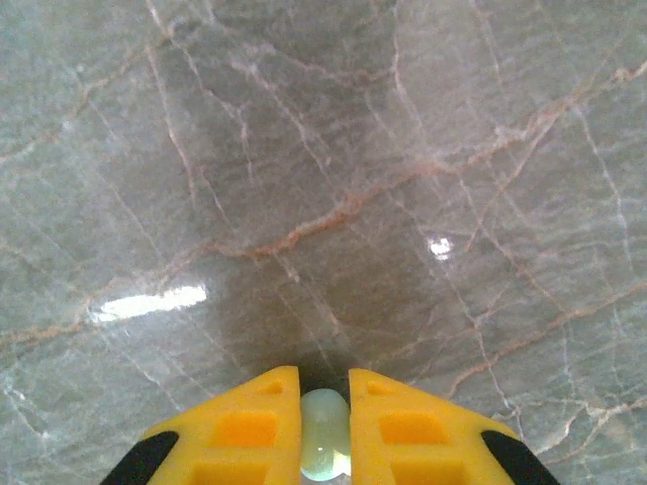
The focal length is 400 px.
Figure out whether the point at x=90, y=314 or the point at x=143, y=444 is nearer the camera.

the point at x=143, y=444

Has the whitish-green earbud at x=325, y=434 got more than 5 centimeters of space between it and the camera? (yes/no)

yes

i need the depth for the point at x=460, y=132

approx. 7.2 centimeters

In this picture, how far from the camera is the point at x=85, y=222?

approx. 7.5 centimeters

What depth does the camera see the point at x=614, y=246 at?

approx. 8.4 centimeters

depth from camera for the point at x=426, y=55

approx. 6.6 centimeters

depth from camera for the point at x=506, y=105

approx. 7.0 centimeters

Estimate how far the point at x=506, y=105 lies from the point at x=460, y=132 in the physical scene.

approx. 0.9 centimeters

